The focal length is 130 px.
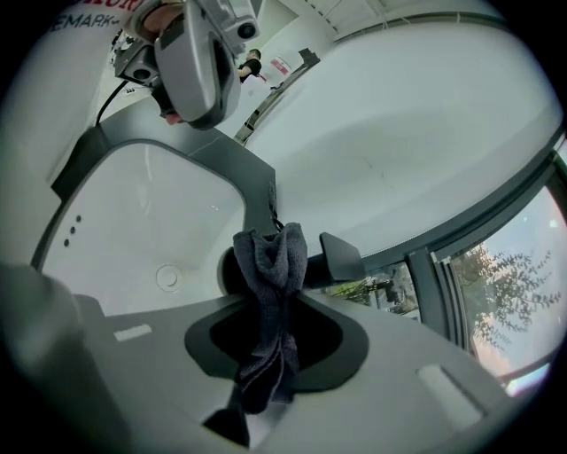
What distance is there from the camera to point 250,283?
9.1 centimetres

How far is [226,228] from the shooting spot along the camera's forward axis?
0.857 ft

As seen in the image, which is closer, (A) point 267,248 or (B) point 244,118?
(A) point 267,248

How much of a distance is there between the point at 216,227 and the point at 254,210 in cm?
10.7

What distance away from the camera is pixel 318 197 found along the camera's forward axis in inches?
12.97

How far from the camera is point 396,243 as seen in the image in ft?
0.99

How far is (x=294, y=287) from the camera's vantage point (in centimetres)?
9.4

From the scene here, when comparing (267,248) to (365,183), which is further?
(365,183)

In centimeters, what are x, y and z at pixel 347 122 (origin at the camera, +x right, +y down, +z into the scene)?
(22.1, -33.0, 34.8)

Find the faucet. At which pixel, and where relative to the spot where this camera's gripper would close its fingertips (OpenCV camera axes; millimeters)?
[341,258], offset (63, -22, 7)

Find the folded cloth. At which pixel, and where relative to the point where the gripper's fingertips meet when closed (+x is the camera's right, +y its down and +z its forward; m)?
(271, 310), offset (0.001, 0.008, -0.021)

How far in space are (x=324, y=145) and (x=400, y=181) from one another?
276mm

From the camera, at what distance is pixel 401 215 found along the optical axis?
0.20 m

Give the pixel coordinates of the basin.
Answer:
(133, 222)

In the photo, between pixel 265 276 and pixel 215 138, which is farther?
pixel 215 138

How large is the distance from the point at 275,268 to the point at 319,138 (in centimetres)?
49.7

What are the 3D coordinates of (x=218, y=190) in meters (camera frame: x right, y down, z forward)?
(-0.138, -0.077, 0.284)

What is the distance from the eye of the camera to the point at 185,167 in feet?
0.80

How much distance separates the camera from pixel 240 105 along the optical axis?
1.10m

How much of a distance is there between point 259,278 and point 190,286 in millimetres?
166
